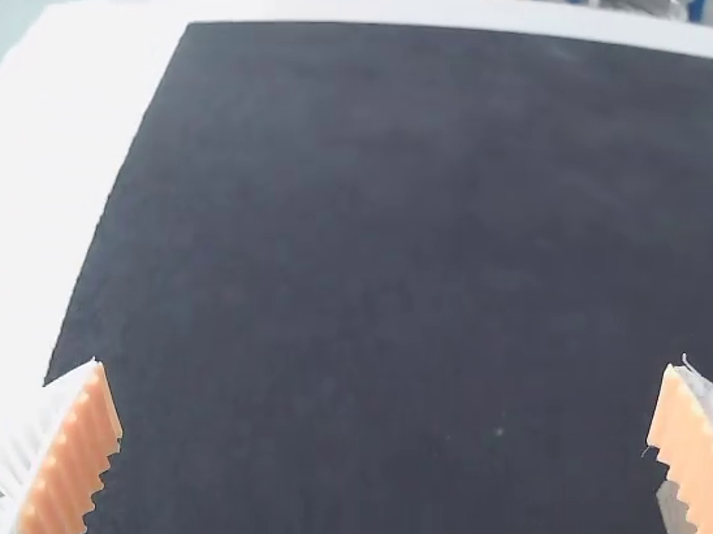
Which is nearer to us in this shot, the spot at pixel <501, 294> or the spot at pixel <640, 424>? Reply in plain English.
For the spot at pixel <501, 294> versus the spot at pixel <640, 424>, closer to the camera is the spot at pixel <640, 424>.
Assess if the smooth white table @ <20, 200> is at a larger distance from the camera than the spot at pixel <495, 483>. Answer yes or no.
yes
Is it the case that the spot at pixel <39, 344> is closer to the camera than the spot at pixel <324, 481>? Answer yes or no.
no
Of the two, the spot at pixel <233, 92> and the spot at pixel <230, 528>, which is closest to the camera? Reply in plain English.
Of the spot at pixel <233, 92> and the spot at pixel <230, 528>, the shallower in depth is the spot at pixel <230, 528>.
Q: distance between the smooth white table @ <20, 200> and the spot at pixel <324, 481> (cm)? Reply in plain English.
The distance of the smooth white table @ <20, 200> from the spot at pixel <324, 481> is about 39 cm.
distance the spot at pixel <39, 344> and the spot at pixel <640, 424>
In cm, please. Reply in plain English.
Measured point to point, the spot at pixel <39, 344> and the spot at pixel <640, 424> are 41 cm apart.
